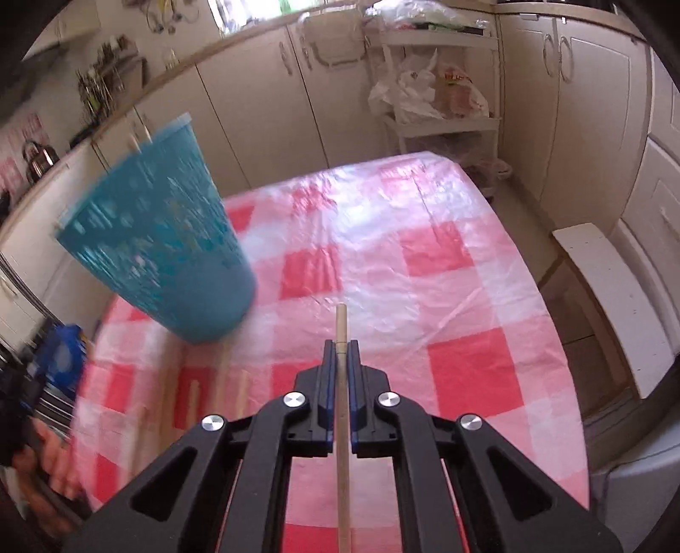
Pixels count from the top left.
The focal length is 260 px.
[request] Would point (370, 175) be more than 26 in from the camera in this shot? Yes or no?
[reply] no
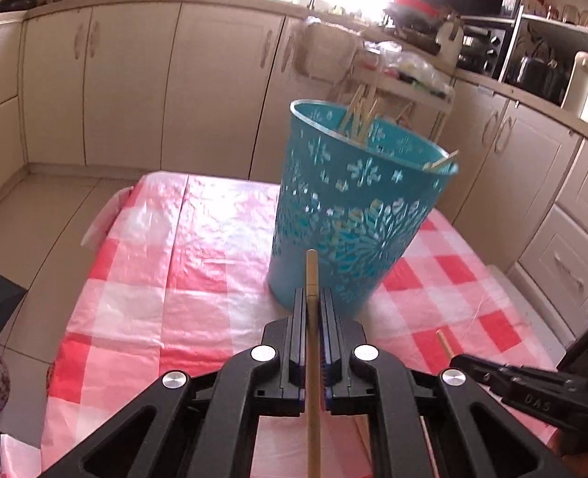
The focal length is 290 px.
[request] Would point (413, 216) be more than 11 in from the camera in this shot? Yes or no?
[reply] no
